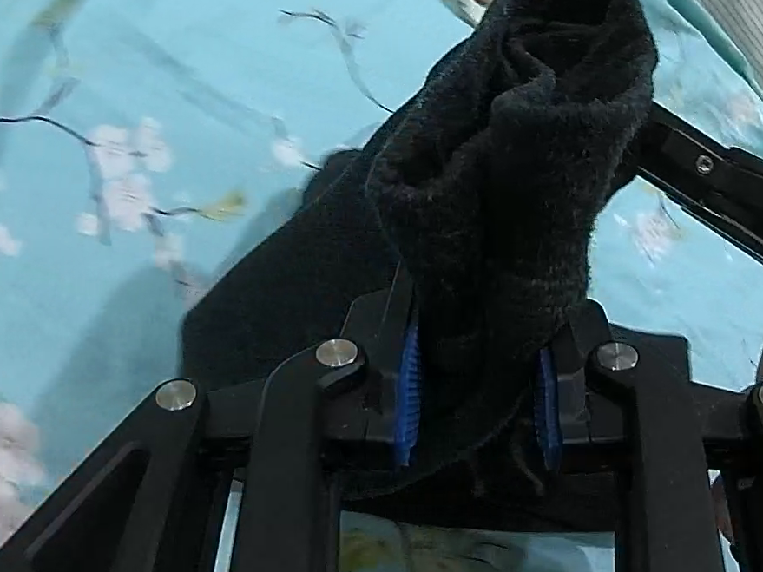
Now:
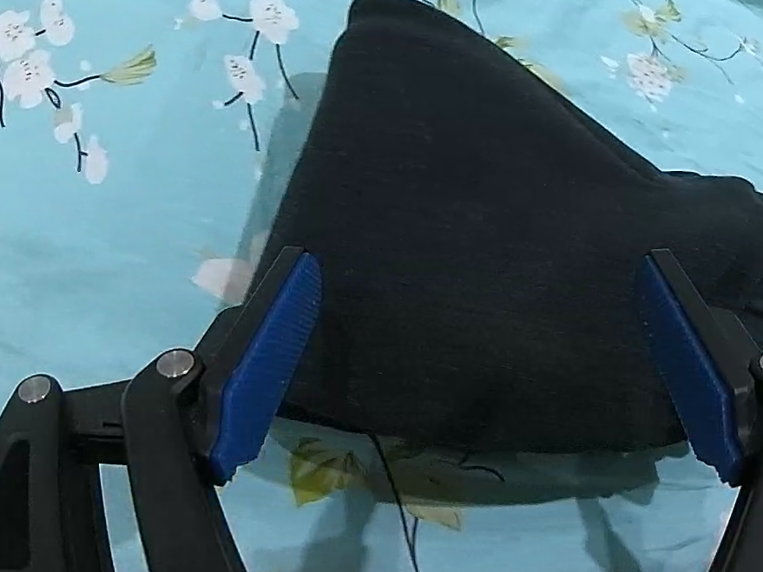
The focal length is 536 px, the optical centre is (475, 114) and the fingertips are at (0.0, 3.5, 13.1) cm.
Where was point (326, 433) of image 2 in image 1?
[369, 522]
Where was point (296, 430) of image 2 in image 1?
[345, 522]
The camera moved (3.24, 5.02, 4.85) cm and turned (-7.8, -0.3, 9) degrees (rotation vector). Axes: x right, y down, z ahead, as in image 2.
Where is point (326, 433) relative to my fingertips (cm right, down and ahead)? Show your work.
Same point in image 1: (369, 522)
Lens distortion: too large to triangulate
Depth by eye ≈ 15.6 cm
Right of the camera ≈ -5.1 cm
Down from the camera ≈ 11.0 cm
From the fingertips = (right, down, depth) - fingertips = (-5.1, 11.0, 15.6) - (0.0, 3.5, 13.1) = (-5.1, 7.5, 2.5) cm
Between the fingers? no
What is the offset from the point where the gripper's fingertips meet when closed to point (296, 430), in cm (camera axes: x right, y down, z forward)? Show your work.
Same point in image 1: (345, 522)
Lens distortion: too large to triangulate
Depth by eye ≈ 15.1 cm
Right of the camera ≈ -6.1 cm
Down from the camera ≈ 10.7 cm
From the fingertips = (right, down, depth) - fingertips = (-6.1, 10.7, 15.1) - (0.0, 3.5, 13.1) = (-6.1, 7.2, 2.0) cm
Between the fingers? no
